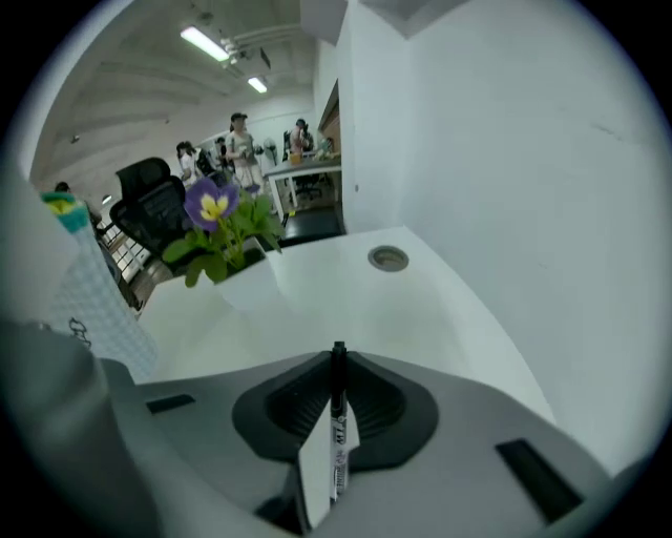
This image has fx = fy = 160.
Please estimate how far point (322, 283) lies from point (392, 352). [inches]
About 5.1 inches.
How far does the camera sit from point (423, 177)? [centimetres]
About 43.5 centimetres.
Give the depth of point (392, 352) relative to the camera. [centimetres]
About 15.4 centimetres.
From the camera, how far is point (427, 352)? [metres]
About 0.149 metres.
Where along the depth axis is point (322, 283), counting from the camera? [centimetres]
About 23.0 centimetres.
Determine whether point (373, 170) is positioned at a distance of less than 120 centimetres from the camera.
Yes.
